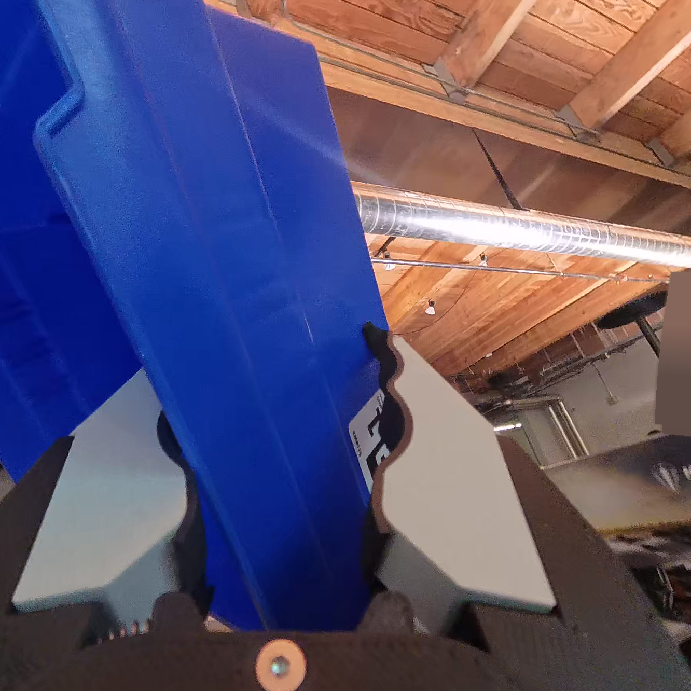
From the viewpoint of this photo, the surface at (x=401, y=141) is 2834 mm away.
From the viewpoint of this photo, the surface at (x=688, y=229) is 4779 mm away.
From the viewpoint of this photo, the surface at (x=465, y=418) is 99 mm away.
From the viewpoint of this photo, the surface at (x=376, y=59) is 2431 mm away.
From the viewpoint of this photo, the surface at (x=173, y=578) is 64 mm away.
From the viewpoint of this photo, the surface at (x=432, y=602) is 65 mm away.
